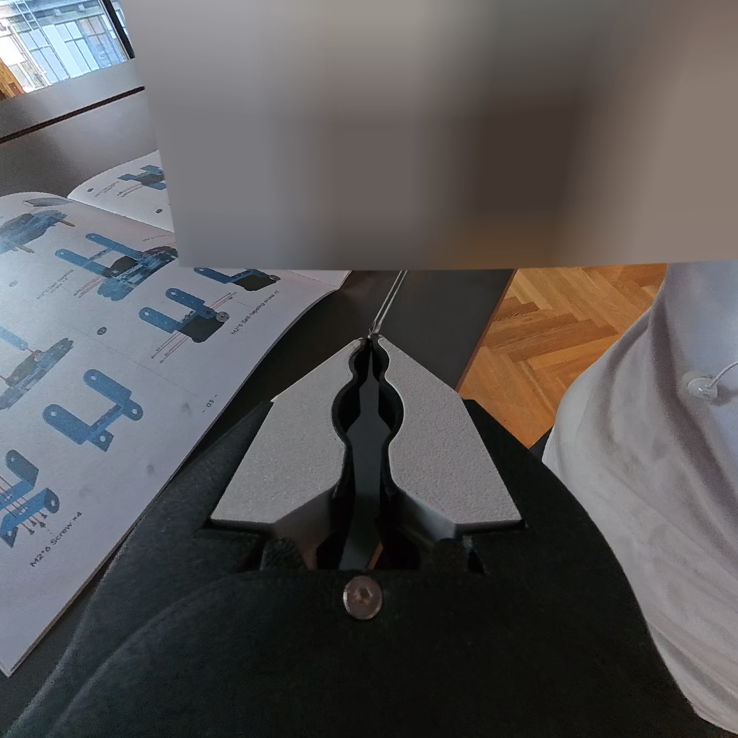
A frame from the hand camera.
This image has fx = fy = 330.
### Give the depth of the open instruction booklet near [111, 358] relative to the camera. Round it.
17 centimeters

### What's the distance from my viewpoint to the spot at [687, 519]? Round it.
19 centimeters

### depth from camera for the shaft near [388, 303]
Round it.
20 centimeters

